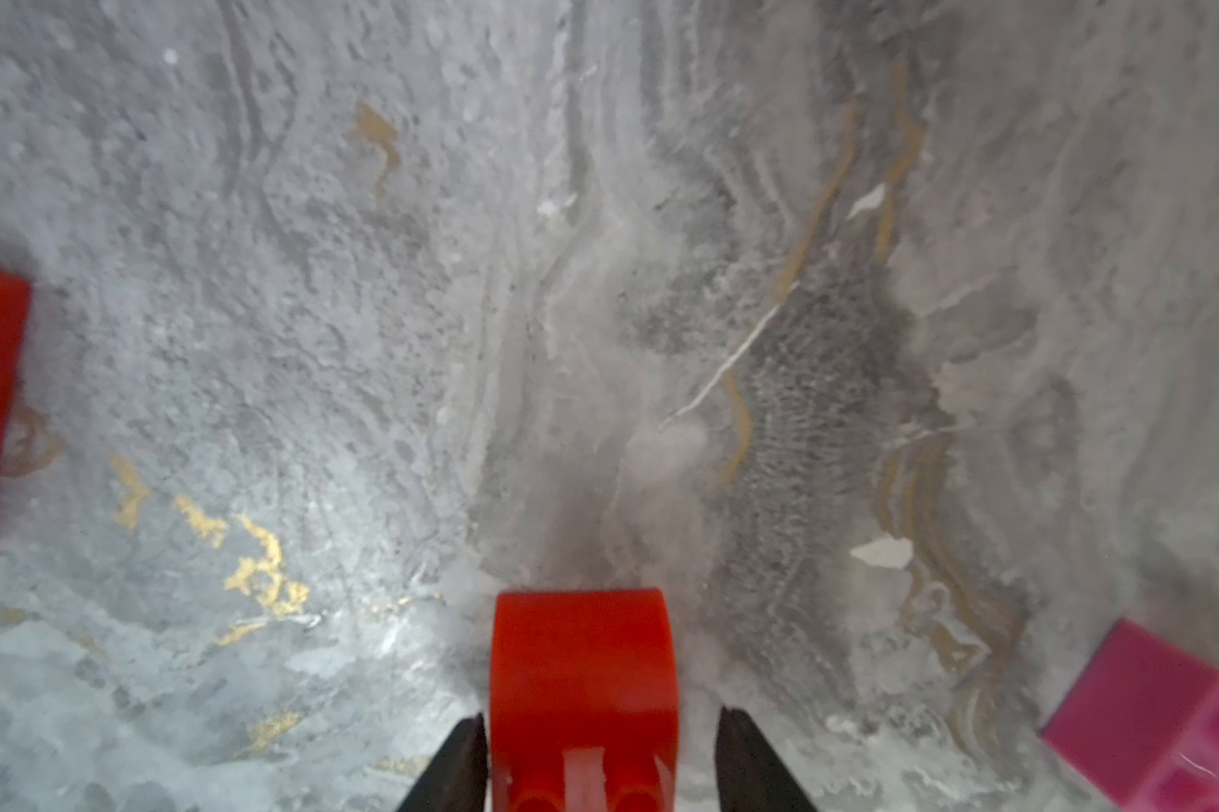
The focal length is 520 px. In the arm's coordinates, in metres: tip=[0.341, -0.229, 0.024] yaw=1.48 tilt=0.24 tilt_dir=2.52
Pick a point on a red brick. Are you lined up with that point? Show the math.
Red brick: pixel (583, 720)
Where the gripper would land: (602, 735)
Error right in the image ≈ -0.004 m
Error up in the image ≈ 0.014 m
Image right, in the arm's axes = (cos(yaw), sin(yaw)) = (cos(1.48), sin(1.48)) = (0.091, 0.996)
Image up, in the arm's axes = (-sin(yaw), cos(yaw)) = (-0.996, 0.091)
Move = error right × image right + error up × image up = -0.004 × (0.091, 0.996) + 0.014 × (-0.996, 0.091) = (-0.014, -0.003) m
New position = tip + move = (0.341, -0.229) + (-0.014, -0.003) = (0.327, -0.232) m
Length of the move = √((-0.014)² + (-0.003)²) = 0.014 m
Lined up (within 0.02 m)? 0.014 < 0.02, so yes
